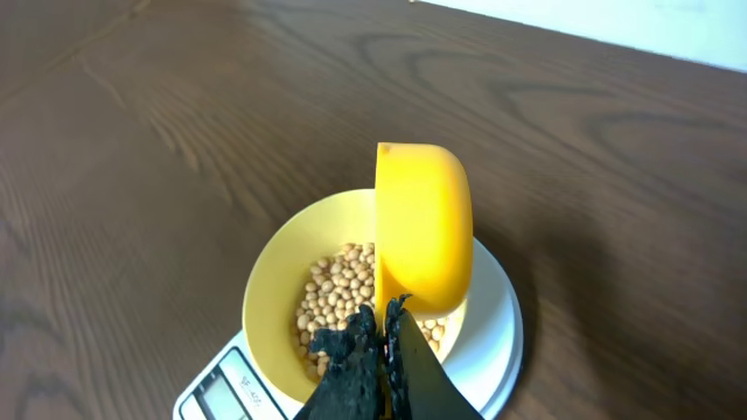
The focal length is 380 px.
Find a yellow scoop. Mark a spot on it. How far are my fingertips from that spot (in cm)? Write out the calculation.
Where the fingertips would meet: pixel (369, 347), depth ≈ 9.5 cm
Yellow scoop: pixel (424, 204), depth ≈ 11.0 cm
Ahead = object depth − fingertip depth = 11.0 − 9.5 = 1.5 cm
Right of the fingertips ≈ 1.6 cm
Down from the fingertips ≈ -3.6 cm
Total distance = √(ahead² + right² + down²) = √(1.5² + 1.6² + (-3.6)²) = 4.2 cm
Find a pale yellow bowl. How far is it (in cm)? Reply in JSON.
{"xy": [335, 222], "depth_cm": 23.8}
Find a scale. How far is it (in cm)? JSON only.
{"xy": [229, 394], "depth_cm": 24.3}
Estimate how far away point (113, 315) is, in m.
0.327
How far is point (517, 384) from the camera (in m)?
0.223
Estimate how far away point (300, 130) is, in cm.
40.5
